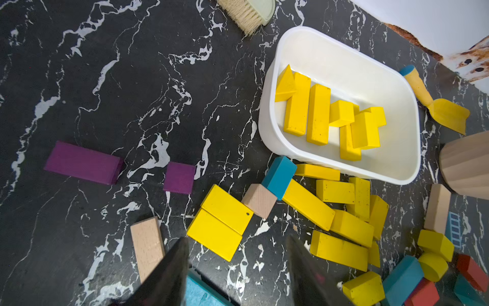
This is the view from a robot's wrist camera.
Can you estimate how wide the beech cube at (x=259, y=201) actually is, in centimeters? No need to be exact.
~4 cm

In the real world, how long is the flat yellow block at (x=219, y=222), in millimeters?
~61 mm

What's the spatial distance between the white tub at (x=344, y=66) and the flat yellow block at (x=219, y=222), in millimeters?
~277 mm

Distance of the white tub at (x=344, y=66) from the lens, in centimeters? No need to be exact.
~26 cm

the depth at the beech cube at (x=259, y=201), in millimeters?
~205 mm

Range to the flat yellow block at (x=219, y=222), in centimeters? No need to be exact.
~20 cm

